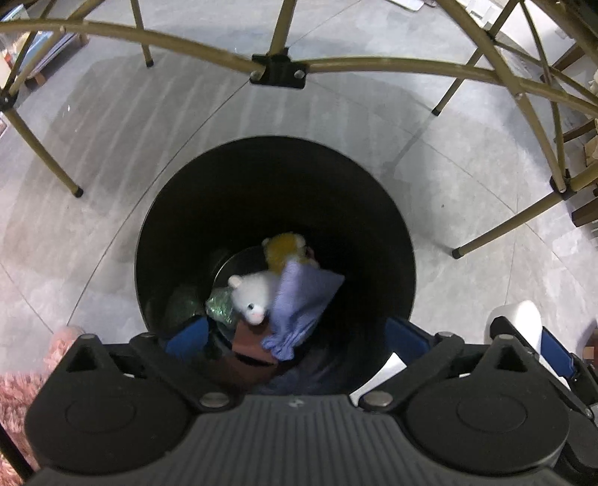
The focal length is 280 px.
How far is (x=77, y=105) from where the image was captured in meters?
0.520

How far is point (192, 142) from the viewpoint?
52.7cm

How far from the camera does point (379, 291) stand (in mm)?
264

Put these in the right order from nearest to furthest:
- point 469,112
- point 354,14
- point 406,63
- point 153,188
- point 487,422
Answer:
point 487,422 < point 406,63 < point 153,188 < point 469,112 < point 354,14

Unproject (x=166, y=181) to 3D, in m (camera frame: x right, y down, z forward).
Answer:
(-0.257, -0.135, 0.496)

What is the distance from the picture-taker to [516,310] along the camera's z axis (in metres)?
0.157

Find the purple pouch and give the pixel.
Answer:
(299, 307)

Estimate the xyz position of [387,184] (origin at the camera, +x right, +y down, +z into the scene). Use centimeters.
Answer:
(19.1, -13.9, 56.3)

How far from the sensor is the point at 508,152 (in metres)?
0.695

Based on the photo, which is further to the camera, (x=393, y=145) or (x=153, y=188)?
(x=393, y=145)

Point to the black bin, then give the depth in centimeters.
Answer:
(374,209), 25.1 centimeters

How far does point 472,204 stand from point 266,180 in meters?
0.564

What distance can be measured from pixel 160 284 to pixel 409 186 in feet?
1.759

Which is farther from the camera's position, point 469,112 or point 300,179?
point 469,112

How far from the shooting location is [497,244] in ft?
1.884

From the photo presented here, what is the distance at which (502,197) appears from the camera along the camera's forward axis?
0.625 meters

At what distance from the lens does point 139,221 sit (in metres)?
0.466

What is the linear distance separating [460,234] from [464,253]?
0.231ft

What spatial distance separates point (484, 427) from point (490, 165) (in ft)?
2.813
